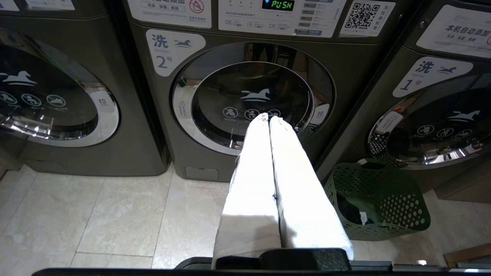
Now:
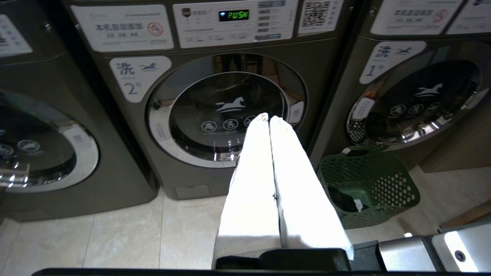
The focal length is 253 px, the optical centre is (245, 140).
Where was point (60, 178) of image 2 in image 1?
[79, 136]
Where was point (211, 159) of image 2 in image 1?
[226, 145]
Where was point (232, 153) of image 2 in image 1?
hidden
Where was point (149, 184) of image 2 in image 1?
[161, 159]
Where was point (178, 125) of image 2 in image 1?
[201, 106]
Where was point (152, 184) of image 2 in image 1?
[164, 159]
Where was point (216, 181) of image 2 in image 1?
[227, 167]
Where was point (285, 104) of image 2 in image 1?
[311, 103]
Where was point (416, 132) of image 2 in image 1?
[439, 156]
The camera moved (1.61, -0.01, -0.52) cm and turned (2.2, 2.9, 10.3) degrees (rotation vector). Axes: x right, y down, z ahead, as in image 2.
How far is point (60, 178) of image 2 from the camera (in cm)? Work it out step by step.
Match in image 1: (79, 136)
Lens distortion: small
Without the rotation = (79, 136) rotated by (-2.2, -2.9, -10.3) degrees = (63, 178)
Shift in x = 63 - 60 = 3 px, too small to triangulate
Depth by eye ≈ 94.8 cm
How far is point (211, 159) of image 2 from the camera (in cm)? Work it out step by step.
Match in image 1: (226, 145)
Lens distortion: small
Without the rotation = (226, 145) rotated by (-2.2, -2.9, -10.3) degrees = (215, 159)
Shift in x = 215 - 211 = 4 px, too small to triangulate
Depth by eye ≈ 101.0 cm
